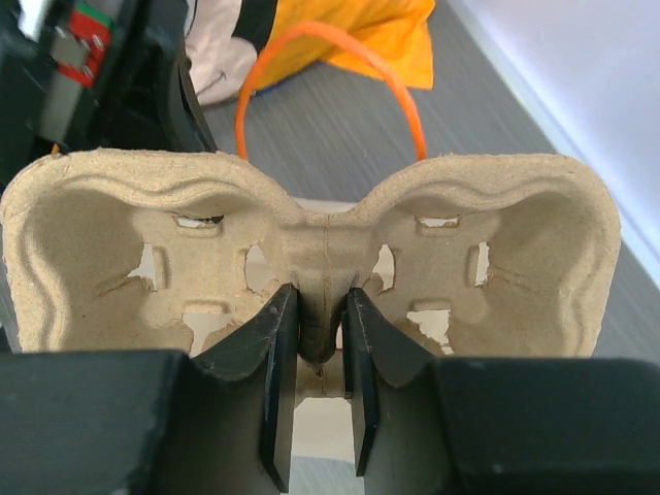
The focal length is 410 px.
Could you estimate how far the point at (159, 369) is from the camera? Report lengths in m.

~0.034 meters

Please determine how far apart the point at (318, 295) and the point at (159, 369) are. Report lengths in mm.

~100 millimeters

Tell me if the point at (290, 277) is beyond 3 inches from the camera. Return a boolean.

true

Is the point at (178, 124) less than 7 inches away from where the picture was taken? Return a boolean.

true

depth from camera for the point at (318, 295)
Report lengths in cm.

~13.3 centimeters

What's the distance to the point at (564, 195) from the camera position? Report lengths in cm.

~13.6 centimeters

